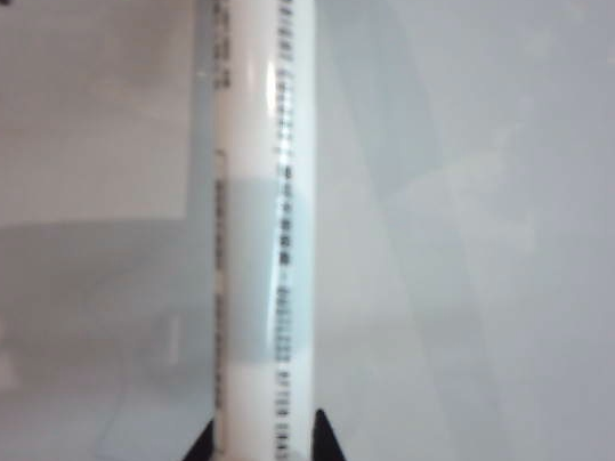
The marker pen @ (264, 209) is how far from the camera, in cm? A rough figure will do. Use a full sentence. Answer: The camera's distance to the marker pen @ (264, 209) comes out to 8 centimetres.
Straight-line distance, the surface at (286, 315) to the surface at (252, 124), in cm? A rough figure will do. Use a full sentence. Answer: Measured in 3D, the distance from the surface at (286, 315) to the surface at (252, 124) is 3 centimetres.
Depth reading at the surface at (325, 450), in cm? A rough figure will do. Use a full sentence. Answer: The surface at (325, 450) lies at roughly 9 centimetres from the camera.
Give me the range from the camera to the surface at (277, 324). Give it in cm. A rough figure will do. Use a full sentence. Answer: The distance between the lens and the surface at (277, 324) is 8 centimetres.
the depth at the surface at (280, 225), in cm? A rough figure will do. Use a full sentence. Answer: From the look of it, the surface at (280, 225) is 8 centimetres from the camera.
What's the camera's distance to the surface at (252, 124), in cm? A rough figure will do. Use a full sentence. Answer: The camera sees the surface at (252, 124) at a depth of 8 centimetres.
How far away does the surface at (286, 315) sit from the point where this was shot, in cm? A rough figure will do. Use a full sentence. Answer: The distance from the camera to the surface at (286, 315) is 8 centimetres.
